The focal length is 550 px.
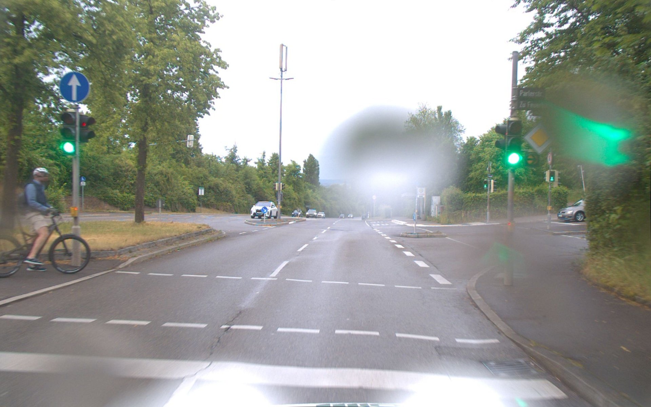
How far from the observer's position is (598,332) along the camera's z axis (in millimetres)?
6672

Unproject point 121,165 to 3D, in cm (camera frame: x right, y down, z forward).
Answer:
(-2016, -319, 5265)

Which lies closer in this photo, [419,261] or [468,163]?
[419,261]

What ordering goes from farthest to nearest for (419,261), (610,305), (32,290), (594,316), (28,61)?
(419,261) > (28,61) > (32,290) > (610,305) > (594,316)

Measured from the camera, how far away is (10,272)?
9029mm

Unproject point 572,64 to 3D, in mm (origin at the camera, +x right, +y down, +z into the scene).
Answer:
(5969, -3203, 13535)

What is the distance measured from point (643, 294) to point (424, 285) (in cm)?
406

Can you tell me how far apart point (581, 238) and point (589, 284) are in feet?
9.35

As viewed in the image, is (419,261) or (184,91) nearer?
(419,261)

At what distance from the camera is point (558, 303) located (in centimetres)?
872

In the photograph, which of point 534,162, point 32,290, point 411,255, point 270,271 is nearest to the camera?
point 32,290

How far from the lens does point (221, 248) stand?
57.3 ft

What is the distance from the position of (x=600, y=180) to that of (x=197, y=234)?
13131 millimetres

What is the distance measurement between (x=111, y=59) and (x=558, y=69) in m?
11.2

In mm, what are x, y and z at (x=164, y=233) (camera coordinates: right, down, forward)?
(-5268, 1015, 17331)

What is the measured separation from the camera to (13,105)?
41.3ft

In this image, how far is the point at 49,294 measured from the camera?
345 inches

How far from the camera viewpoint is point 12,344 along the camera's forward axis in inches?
234

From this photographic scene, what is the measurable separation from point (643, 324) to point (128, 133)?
631 inches

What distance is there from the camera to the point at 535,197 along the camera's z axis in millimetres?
39861

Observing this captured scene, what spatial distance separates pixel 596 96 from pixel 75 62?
1274 centimetres

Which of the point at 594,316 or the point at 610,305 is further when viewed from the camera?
the point at 610,305

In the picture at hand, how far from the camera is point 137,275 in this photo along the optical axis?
36.4 feet
